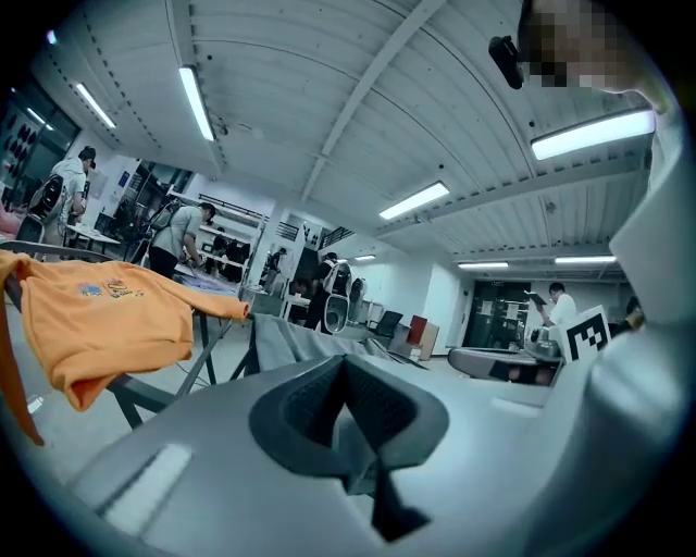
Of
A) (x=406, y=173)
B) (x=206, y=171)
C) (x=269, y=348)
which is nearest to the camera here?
(x=269, y=348)

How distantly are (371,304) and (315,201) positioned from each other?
3.35 metres

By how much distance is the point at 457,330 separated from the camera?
14.017 feet

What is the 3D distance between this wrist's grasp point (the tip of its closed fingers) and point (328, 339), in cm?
52.6

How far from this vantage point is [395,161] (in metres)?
1.87

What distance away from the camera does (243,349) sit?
1.79 metres

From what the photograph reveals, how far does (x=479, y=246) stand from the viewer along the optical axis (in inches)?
121.70

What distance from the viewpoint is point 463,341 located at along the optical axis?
14.295ft

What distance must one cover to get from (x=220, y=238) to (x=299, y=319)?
2009mm

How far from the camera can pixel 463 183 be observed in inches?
68.67

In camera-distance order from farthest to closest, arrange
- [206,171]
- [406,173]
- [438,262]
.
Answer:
[438,262], [206,171], [406,173]

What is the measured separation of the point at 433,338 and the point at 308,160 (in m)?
4.57

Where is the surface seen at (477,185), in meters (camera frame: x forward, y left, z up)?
(1.655, -1.830, 1.207)

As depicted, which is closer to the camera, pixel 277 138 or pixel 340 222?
pixel 277 138

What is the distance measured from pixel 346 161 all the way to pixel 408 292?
3457 millimetres

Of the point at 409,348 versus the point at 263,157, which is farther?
the point at 409,348

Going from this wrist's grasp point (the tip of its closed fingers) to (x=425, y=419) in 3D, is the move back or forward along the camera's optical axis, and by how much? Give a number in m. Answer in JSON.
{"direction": "back", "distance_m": 0.055}

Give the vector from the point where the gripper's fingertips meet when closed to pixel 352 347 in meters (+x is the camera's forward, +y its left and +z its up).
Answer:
(0.510, -0.038, -0.235)

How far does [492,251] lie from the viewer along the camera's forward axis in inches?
118.85

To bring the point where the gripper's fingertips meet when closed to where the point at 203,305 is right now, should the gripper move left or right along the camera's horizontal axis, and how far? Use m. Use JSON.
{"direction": "left", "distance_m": 0.371}

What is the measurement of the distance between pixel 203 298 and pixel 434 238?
4.25m

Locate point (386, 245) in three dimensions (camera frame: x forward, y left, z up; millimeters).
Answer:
(4312, -1225, 816)

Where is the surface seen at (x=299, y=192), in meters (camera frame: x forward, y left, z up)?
(3.365, 0.929, 1.859)

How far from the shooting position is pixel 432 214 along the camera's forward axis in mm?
2547

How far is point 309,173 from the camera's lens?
2.63 m

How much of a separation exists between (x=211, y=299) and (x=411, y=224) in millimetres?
3321

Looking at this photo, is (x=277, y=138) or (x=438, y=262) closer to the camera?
(x=277, y=138)
